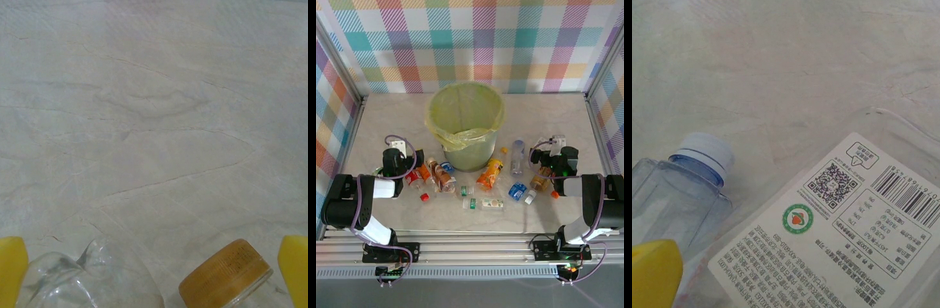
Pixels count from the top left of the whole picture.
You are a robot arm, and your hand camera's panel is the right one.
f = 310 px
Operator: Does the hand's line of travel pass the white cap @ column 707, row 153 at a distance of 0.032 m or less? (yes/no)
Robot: No.
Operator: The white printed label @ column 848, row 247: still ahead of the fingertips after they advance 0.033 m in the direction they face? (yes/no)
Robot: No.
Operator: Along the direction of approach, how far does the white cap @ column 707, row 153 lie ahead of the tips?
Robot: Approximately 3.1 in.
